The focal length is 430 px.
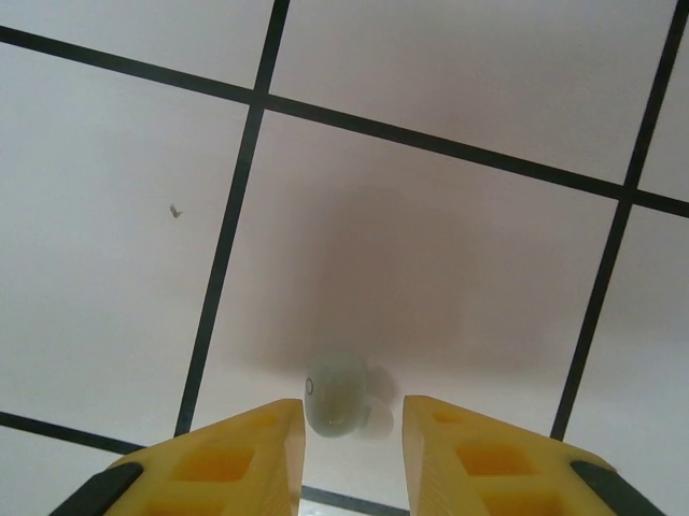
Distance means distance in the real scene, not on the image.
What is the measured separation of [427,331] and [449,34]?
0.08 meters

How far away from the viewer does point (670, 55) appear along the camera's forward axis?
109 millimetres

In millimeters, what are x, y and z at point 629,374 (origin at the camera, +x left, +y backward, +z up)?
(-77, -114, -30)

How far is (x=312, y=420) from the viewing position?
0.336 feet

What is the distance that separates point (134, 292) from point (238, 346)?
1.24 inches

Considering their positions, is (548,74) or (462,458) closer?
(462,458)

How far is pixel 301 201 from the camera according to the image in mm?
111

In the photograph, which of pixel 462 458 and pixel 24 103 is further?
pixel 24 103

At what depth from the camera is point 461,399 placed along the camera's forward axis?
115 millimetres

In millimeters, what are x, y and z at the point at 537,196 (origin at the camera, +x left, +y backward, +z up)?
(-51, -111, 17)

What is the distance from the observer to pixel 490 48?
109 mm

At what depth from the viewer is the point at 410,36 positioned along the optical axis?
0.356 feet

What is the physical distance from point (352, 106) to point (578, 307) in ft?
0.26

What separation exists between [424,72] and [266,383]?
0.09 metres

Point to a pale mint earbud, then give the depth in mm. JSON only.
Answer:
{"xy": [336, 395], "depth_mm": 100}

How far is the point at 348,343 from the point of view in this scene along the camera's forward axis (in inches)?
4.48

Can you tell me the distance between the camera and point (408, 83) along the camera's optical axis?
4.30 inches

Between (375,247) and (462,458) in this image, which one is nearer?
(462,458)
